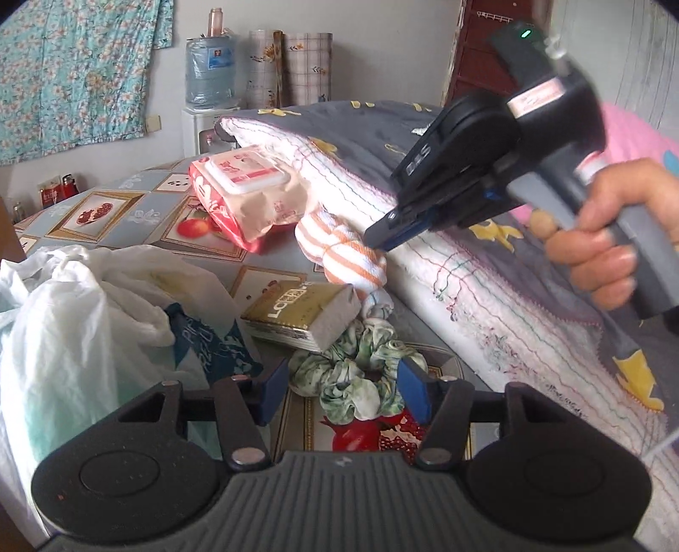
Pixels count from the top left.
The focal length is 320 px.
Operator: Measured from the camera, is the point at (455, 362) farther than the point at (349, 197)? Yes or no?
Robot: no
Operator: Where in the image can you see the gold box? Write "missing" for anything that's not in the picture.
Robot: (304, 310)
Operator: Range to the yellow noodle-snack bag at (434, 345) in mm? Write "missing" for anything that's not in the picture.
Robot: missing
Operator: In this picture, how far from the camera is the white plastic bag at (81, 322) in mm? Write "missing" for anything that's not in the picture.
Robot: 100 millimeters
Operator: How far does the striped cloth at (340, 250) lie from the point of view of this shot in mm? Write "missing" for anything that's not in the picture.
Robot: 252 millimeters
